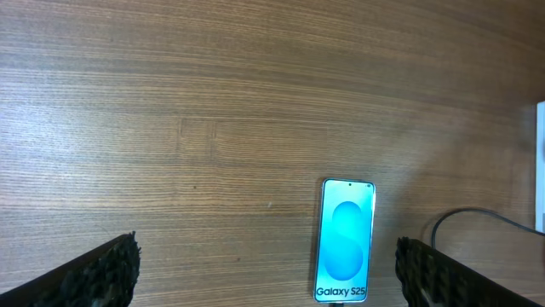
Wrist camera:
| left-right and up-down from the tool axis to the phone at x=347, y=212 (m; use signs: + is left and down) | -0.090, 0.139 |
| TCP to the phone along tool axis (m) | 0.199 |
